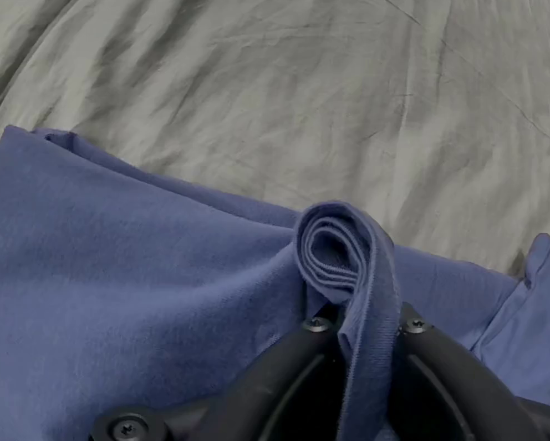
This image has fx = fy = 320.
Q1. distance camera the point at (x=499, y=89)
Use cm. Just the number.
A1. 22.6

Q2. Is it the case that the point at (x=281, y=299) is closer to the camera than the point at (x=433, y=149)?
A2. yes

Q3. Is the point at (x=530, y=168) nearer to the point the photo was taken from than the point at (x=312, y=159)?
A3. no

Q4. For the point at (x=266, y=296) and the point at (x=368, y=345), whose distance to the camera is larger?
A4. point at (x=266, y=296)

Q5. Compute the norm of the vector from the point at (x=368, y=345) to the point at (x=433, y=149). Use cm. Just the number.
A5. 14.7

